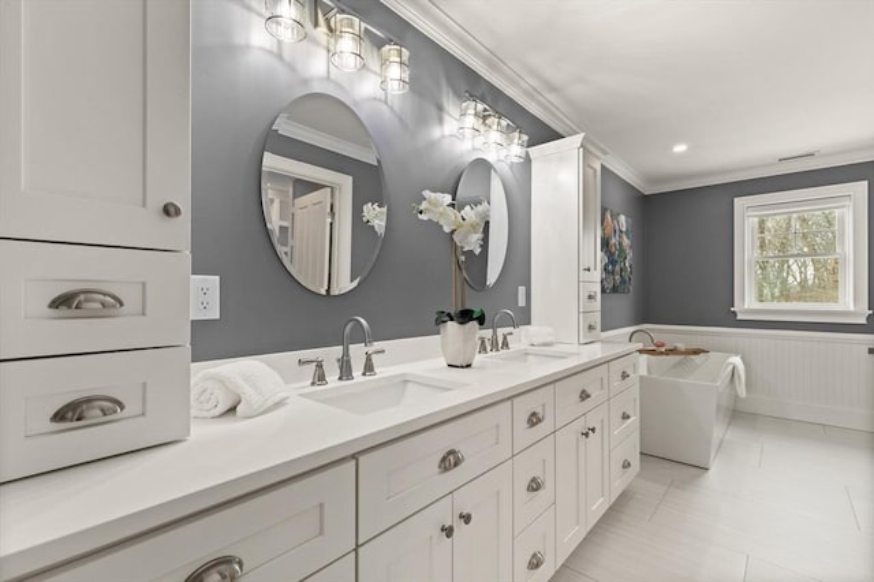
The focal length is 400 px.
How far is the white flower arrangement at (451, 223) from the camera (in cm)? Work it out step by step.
Opposite edges: (416, 210), (485, 226)
Physical size: about 29.9 cm
Apparent size = sqrt((485 - 416)^2 + (226 - 210)^2) = 71 px
Distance = focal length * physical size / apparent size = 400 * 29.9 / 71 = 168.5 cm
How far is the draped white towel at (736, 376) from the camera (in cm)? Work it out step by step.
Opposite edges: (733, 355), (745, 397)
Physical size: about 38.2 cm
Apparent size = sqrt((745 - 733)^2 + (397 - 355)^2) = 44 px
Distance = focal length * physical size / apparent size = 400 * 38.2 / 44 = 347.3 cm
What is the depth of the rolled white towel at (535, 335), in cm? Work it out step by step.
Opposite edges: (520, 335), (555, 335)
Physical size: about 20.7 cm
Apparent size = 555 - 520 = 35 px
Distance = focal length * physical size / apparent size = 400 * 20.7 / 35 = 236.6 cm
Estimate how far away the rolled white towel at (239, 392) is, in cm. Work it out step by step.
Opposite edges: (191, 389), (287, 389)
Physical size: about 23.7 cm
Apparent size = 287 - 191 = 96 px
Distance = focal length * physical size / apparent size = 400 * 23.7 / 96 = 98.8 cm
